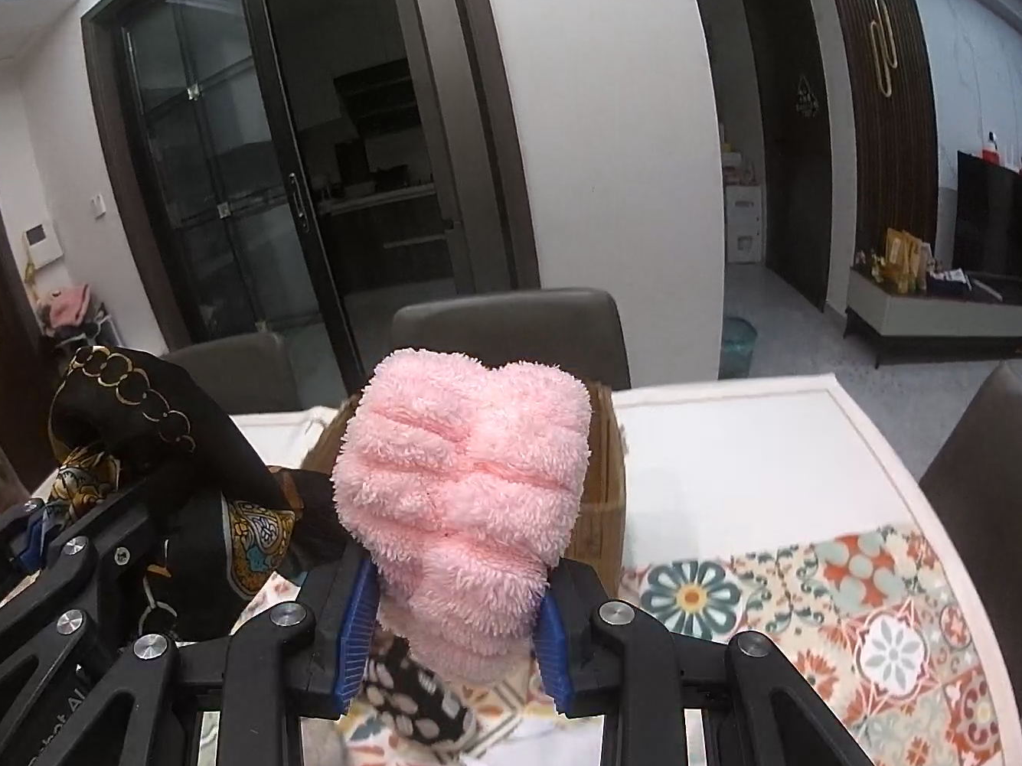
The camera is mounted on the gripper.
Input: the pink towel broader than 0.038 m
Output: Yep
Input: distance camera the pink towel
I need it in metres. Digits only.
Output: 0.091
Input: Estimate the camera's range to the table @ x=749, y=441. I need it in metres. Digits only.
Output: 0.478
